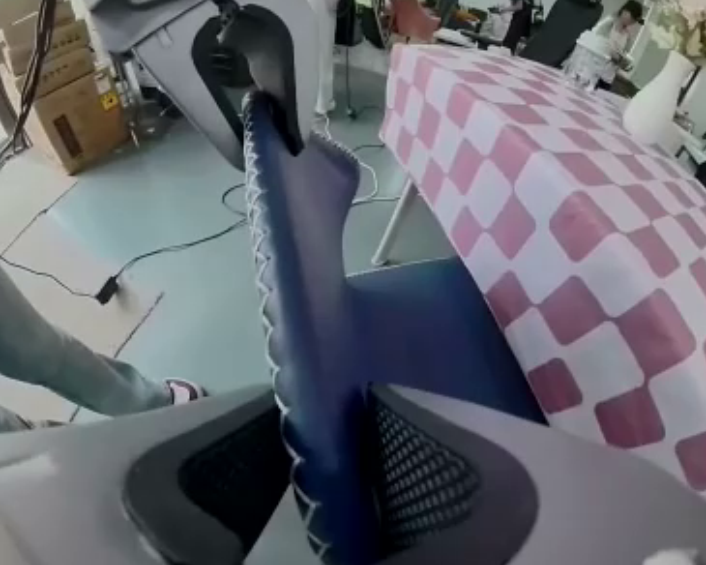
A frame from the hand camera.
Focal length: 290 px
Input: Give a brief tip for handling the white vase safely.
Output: Grip it gently and keep it upright
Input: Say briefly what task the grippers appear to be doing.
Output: Holding up or spreading blue fabric
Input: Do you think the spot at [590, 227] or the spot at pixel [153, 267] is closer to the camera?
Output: spot at [590, 227]
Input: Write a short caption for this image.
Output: Two grippers holding blue fabric beside a checkered tablecloth
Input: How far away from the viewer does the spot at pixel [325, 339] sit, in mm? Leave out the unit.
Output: 118
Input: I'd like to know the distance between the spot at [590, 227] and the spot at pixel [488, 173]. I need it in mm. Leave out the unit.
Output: 177
